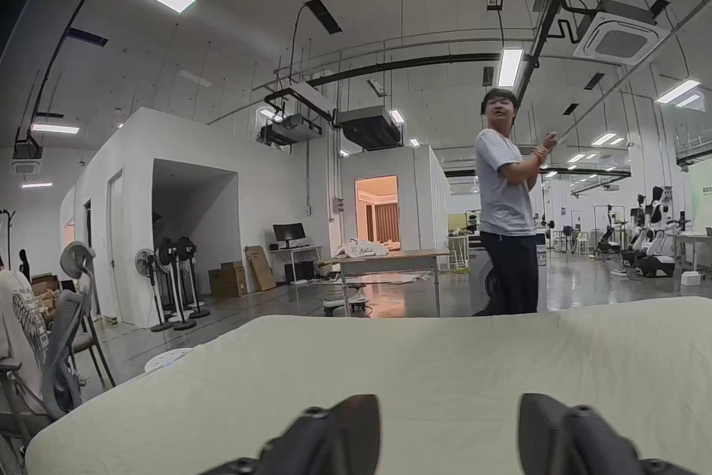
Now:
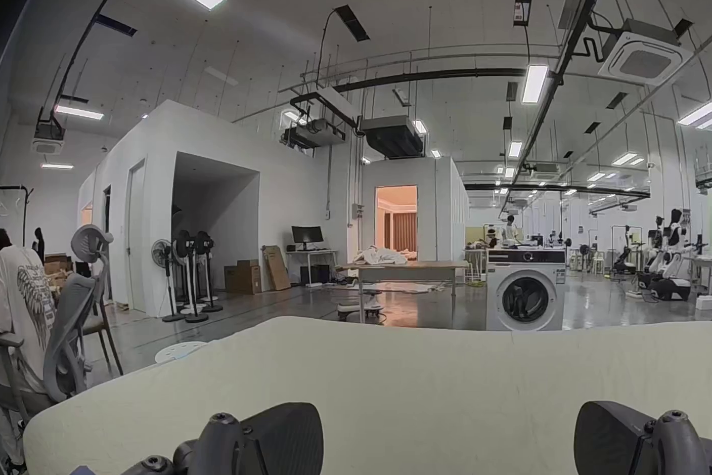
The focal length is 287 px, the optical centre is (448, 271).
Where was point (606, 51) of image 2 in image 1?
[580, 32]
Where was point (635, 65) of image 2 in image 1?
[611, 44]
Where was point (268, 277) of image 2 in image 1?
[253, 278]
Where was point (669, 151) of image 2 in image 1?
[649, 130]
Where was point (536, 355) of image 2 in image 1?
[516, 338]
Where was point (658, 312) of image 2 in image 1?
[643, 289]
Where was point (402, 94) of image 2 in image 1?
[377, 84]
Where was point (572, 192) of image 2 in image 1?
[553, 175]
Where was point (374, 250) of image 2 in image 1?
[354, 243]
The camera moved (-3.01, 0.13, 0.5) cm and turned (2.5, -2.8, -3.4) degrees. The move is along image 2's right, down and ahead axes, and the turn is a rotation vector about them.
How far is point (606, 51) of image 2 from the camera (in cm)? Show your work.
Same point in image 1: (580, 32)
Lens distortion: too large to triangulate
Depth by eye ~ 257.2 cm
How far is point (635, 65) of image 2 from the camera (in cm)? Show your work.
Same point in image 1: (611, 44)
Lens distortion: too large to triangulate
Depth by eye ~ 248.6 cm
